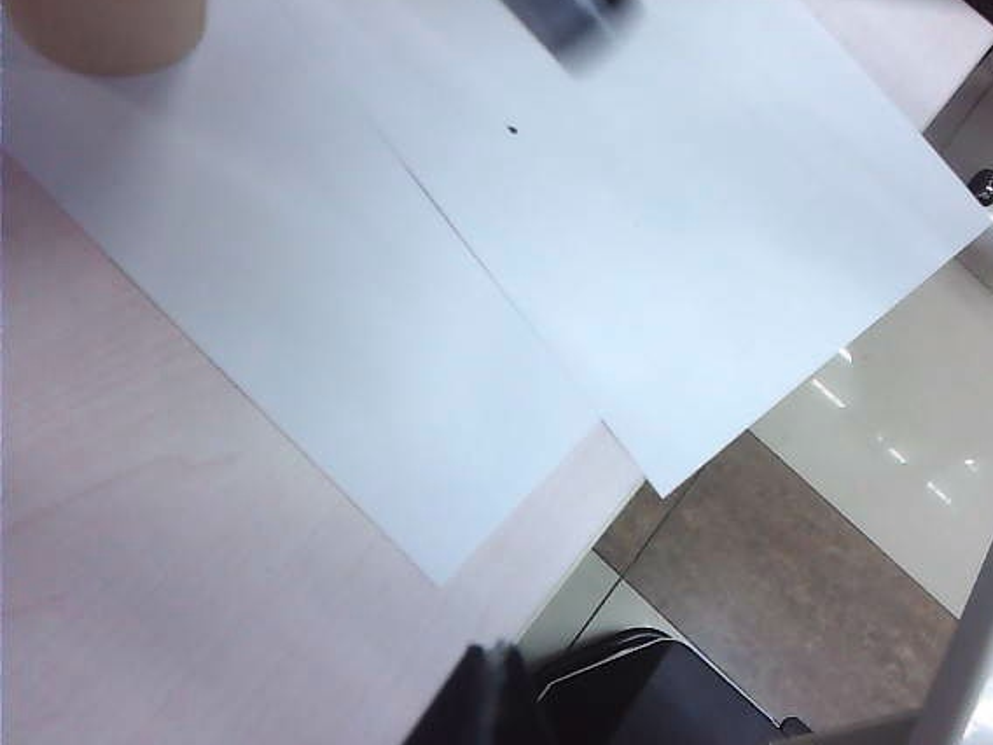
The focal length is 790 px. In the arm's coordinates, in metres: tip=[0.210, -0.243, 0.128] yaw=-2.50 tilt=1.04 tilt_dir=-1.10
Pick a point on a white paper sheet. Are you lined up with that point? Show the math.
White paper sheet: pixel (231, 177)
Going straight down, the gripper lands at: (398, 733)
Error right in the picture ≈ -0.067 m
Error up in the picture ≈ 0.141 m
Picture right, in the arm's axes = (cos(yaw), sin(yaw)) = (cos(-2.50), sin(-2.50)) = (-0.801, -0.598)
Picture up, in the arm's axes = (-sin(yaw), cos(yaw)) = (0.598, -0.801)
Move = error right × picture right + error up × picture up = -0.067 × (-0.801, -0.598) + 0.141 × (0.598, -0.801) = (0.138, -0.073) m
Goal = tip + move = (0.210, -0.243) + (0.138, -0.073) = (0.348, -0.316) m
Length of the move = √(0.138² + (-0.073)²) = 0.156 m
Lined up (within 0.02 m)? 0.156 ≥ 0.02, so no
